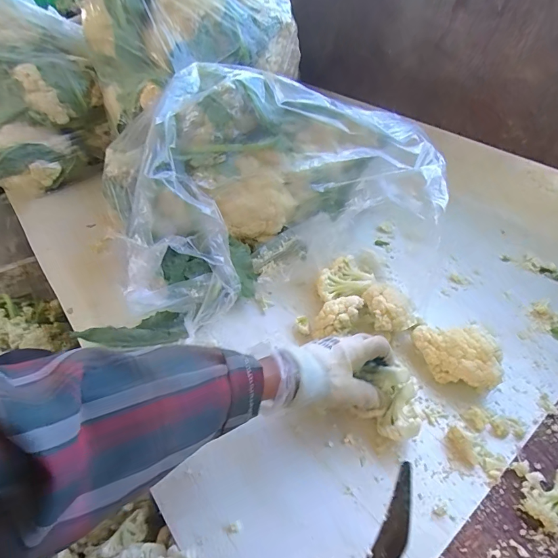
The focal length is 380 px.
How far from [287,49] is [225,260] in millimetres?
575

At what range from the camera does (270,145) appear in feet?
2.096

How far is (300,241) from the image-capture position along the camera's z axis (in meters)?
0.697

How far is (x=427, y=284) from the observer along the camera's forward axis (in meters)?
0.672

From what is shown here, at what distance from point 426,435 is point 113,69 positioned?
0.913m

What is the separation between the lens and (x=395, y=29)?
916 mm

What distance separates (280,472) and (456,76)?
89.6 cm

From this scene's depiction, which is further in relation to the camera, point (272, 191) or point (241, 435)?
point (272, 191)

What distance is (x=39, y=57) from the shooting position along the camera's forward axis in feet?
2.597

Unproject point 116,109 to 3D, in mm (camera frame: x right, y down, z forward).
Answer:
(-357, -371, 841)

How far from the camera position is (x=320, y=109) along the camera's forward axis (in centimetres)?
62.4

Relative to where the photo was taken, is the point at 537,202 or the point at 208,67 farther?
the point at 537,202

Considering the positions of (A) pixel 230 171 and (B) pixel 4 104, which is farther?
(B) pixel 4 104

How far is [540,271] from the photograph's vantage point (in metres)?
0.691

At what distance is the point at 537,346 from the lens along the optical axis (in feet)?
1.845

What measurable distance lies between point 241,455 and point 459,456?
0.822 ft

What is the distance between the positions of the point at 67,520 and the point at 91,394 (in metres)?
0.080

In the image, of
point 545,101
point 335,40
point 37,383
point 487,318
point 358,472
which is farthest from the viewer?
point 335,40

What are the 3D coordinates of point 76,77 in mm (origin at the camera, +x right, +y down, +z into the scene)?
(-437, -434, 827)

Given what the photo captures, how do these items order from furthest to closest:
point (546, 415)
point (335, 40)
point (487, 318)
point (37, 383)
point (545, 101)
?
point (335, 40) > point (545, 101) > point (487, 318) > point (546, 415) > point (37, 383)

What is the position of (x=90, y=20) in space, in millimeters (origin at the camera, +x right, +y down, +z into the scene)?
(-374, -514, 762)

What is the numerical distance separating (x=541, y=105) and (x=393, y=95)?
1.078 ft

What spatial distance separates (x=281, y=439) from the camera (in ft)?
1.490
